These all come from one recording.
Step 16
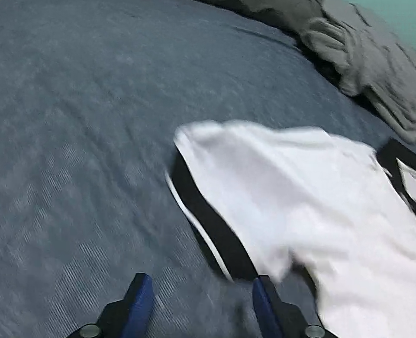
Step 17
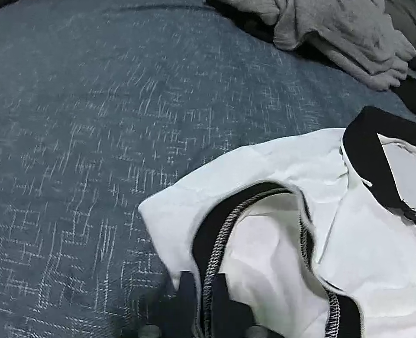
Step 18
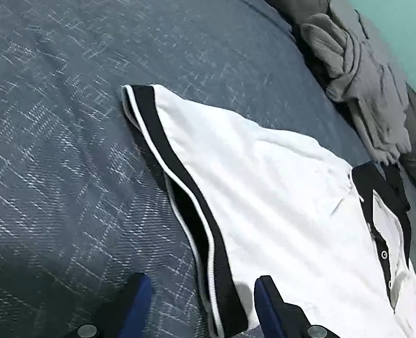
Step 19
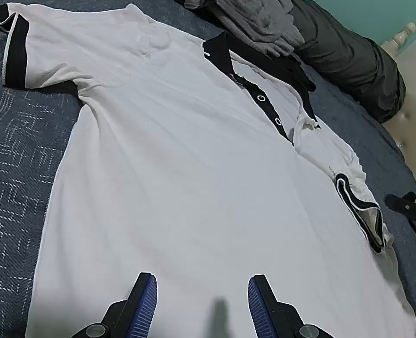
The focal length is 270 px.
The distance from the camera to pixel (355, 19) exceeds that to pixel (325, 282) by 774 mm.
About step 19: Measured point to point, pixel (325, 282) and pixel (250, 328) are 103 mm apart.
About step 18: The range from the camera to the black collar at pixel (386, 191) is 401 mm.
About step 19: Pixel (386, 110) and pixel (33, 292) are 1213 mm apart.
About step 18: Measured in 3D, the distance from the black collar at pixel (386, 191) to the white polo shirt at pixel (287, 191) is 331 mm.
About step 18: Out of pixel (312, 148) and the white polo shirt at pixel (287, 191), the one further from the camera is pixel (312, 148).
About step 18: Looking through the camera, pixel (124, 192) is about 126 mm away.
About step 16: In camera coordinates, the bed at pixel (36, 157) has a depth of 172 mm.
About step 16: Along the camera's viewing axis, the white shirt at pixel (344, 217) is 193 mm out.
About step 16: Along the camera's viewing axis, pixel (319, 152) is 265 mm out.
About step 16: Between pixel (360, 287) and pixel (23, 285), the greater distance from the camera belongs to pixel (360, 287).
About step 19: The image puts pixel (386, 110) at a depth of 923 mm.
